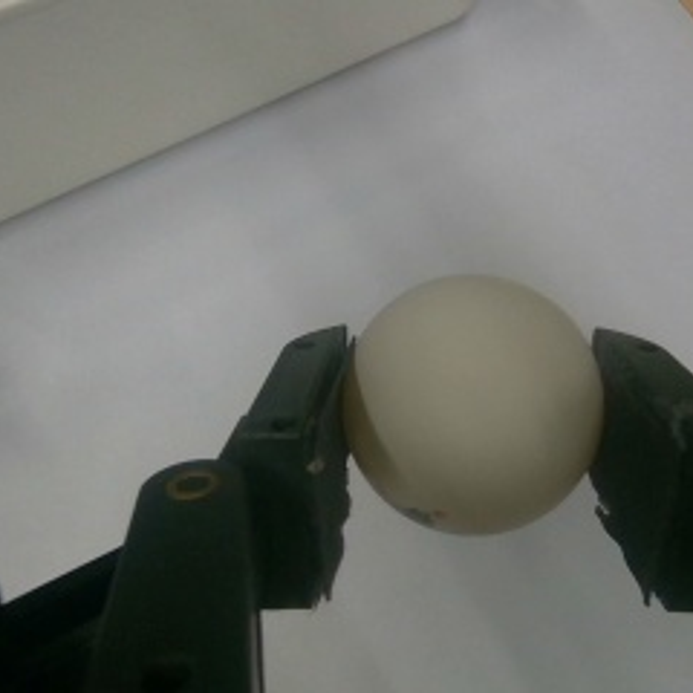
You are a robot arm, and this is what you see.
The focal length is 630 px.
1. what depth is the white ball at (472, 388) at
About 88 millimetres.
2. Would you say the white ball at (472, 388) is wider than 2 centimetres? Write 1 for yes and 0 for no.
1
